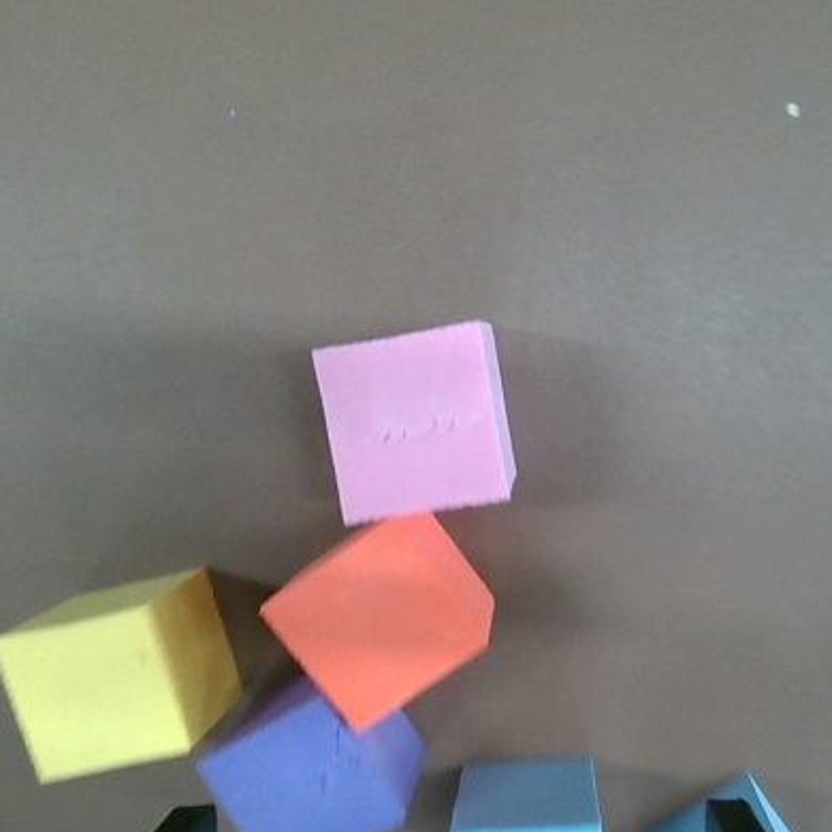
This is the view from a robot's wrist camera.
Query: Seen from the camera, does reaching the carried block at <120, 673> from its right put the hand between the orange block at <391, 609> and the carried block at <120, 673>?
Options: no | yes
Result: yes
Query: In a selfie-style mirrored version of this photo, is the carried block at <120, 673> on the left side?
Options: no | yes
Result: no
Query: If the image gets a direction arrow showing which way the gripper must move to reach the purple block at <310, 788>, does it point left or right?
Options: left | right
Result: left
